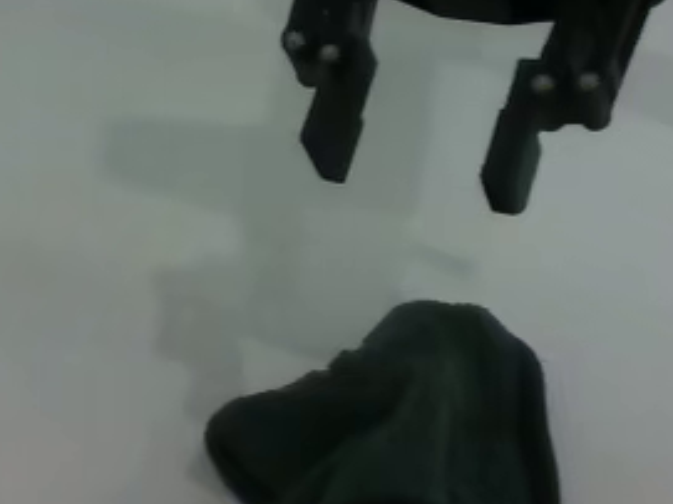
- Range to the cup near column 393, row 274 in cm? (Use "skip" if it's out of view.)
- skip
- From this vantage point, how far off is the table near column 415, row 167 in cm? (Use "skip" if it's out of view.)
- Roughly 55.2 centimeters.
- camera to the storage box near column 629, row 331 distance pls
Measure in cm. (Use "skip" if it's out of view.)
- skip
